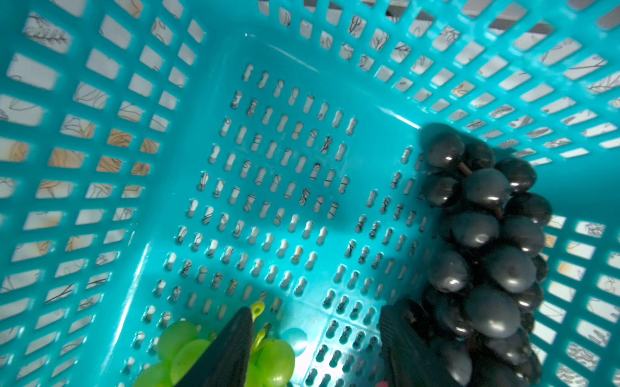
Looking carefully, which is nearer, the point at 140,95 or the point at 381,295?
the point at 140,95

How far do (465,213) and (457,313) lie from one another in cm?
4.5

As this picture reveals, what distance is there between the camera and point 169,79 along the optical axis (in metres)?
0.096

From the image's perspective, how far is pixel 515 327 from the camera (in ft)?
0.290

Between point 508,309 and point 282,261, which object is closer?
point 508,309

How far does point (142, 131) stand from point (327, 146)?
8.7 centimetres

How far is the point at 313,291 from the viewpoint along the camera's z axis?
13.0cm

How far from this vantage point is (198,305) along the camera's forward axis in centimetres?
12.4

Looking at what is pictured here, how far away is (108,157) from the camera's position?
84 millimetres

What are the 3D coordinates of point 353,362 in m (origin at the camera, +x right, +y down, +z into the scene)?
(0.025, 0.098, 0.134)

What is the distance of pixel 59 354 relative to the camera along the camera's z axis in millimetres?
100

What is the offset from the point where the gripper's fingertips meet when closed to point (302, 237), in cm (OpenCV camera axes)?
(-0.6, -2.6, 3.1)

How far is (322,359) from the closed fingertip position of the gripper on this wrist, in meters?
0.060

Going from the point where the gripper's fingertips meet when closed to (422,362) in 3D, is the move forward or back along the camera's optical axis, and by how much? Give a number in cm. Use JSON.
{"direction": "back", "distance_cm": 3.4}

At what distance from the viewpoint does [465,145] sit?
0.124 metres

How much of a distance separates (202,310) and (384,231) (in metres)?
0.114

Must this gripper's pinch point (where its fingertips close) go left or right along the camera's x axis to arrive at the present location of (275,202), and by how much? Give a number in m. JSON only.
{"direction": "left", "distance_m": 0.021}

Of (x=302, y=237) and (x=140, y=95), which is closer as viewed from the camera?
(x=140, y=95)

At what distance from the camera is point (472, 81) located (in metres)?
0.092

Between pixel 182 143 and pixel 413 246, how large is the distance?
0.144m

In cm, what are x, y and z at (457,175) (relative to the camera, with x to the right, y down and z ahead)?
(7.9, -0.9, 11.9)

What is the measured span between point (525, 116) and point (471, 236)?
5.6cm

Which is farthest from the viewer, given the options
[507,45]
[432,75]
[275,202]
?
[275,202]

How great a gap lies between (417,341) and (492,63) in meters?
0.103

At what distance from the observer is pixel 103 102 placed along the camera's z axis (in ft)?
0.247

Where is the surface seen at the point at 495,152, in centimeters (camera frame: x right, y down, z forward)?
(10.3, -2.1, 12.2)

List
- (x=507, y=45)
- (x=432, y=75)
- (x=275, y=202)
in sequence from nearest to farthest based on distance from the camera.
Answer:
(x=507, y=45) → (x=432, y=75) → (x=275, y=202)
